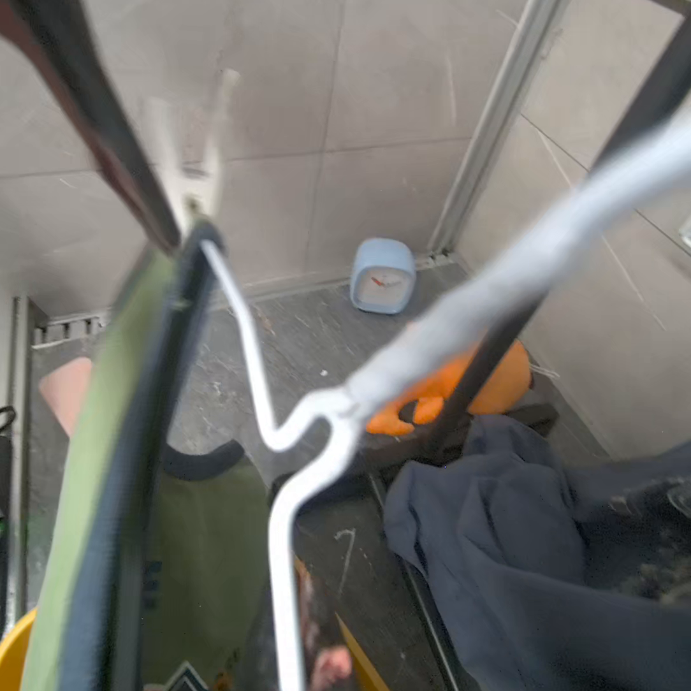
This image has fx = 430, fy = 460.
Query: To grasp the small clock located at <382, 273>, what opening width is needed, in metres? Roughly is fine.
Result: 0.09m.
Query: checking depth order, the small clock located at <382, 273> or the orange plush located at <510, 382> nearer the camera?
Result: The orange plush.
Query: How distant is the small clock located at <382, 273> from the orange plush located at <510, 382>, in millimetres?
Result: 220mm.
